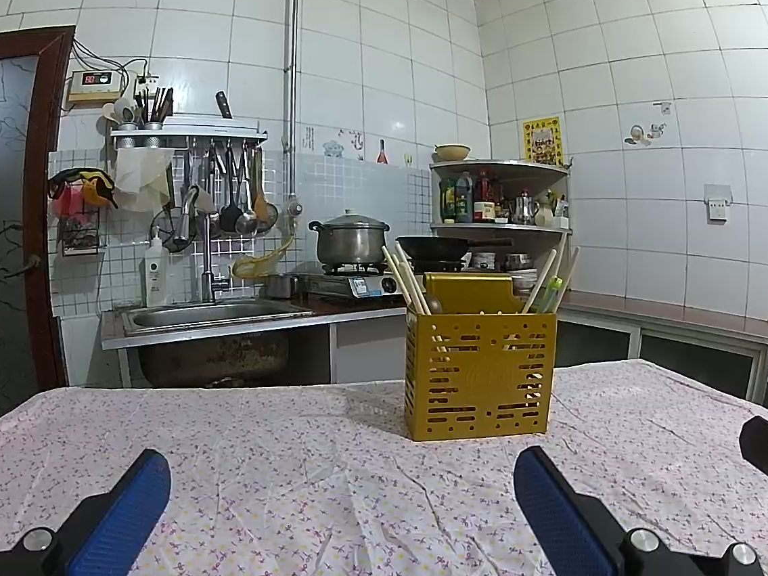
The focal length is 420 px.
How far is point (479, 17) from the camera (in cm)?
204.2
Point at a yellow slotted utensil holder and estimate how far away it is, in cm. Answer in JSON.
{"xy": [479, 375], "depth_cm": 40.0}
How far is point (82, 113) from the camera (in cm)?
114.5
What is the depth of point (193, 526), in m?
0.266
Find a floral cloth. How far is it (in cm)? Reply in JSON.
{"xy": [313, 514], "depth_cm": 28.8}
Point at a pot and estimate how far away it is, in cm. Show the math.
Location: (350, 240)
Edges: (317, 241), (384, 237)
Span in the image = √((384 - 317)² + (241 - 237)²) = 67 px
Real span ≈ 23.2 cm
Depth = focal length × real span / span in the image = 420 × 23.2 / 67 = 145.4 cm
